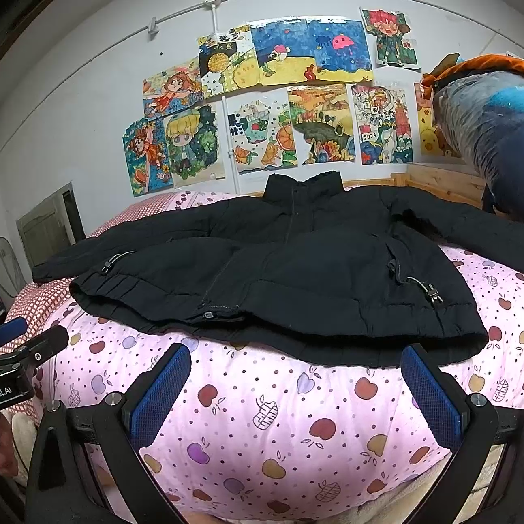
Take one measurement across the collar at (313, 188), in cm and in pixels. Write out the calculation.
Physical size ~ 23.3 cm
Endpoints: (264, 191), (342, 187)
Size in the image = sqrt((342 - 264)**2 + (191 - 187)**2) = 78 px
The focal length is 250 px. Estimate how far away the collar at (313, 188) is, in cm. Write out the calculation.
Depth = focal length * physical size / size in the image = 250 * 23.3 / 78 = 74.7 cm
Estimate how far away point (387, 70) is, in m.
0.78
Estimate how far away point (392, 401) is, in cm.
16.9
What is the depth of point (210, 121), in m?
0.89
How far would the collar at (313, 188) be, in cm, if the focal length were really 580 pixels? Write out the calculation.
Depth = focal length * physical size / size in the image = 580 * 23.3 / 78 = 173.3 cm
